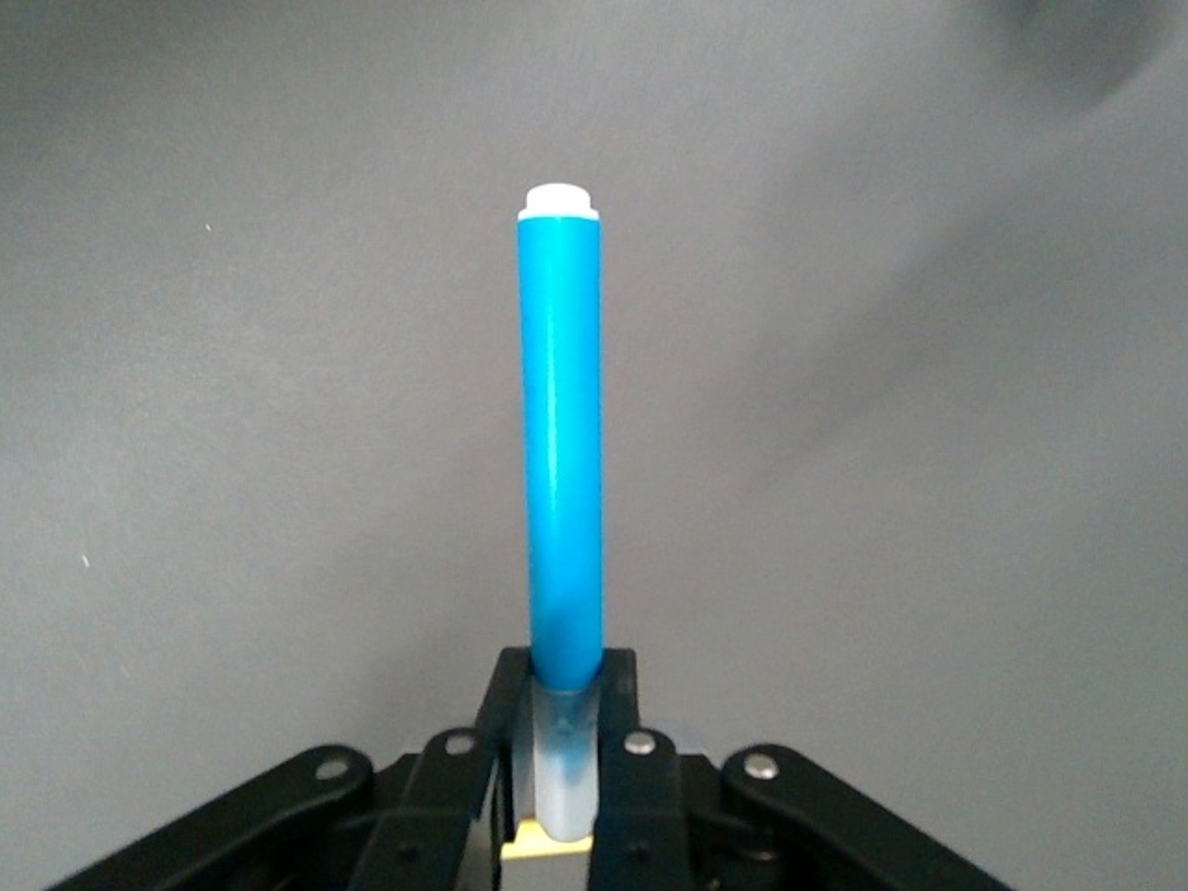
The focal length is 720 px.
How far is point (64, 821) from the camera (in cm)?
36.7
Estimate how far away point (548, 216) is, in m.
0.121
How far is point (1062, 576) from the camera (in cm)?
38.3
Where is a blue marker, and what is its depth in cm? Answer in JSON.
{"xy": [559, 221], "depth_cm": 12.1}
